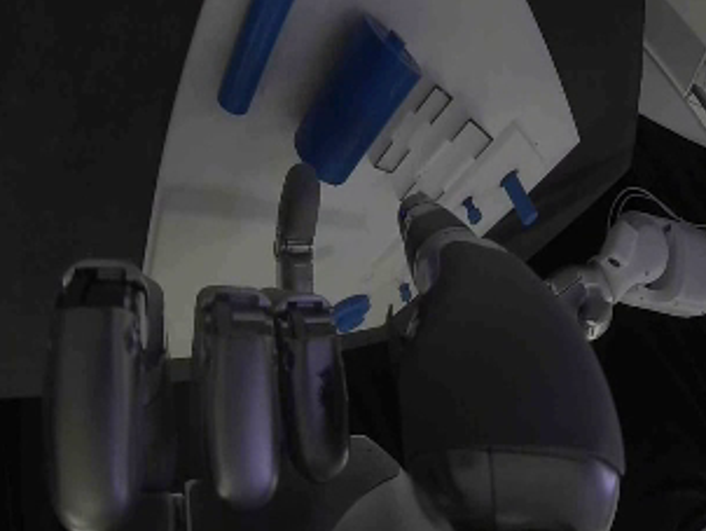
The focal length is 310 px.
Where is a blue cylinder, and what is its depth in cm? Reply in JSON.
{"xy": [375, 71], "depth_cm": 11.2}
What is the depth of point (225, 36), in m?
0.103
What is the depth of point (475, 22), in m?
0.140
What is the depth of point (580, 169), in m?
0.377
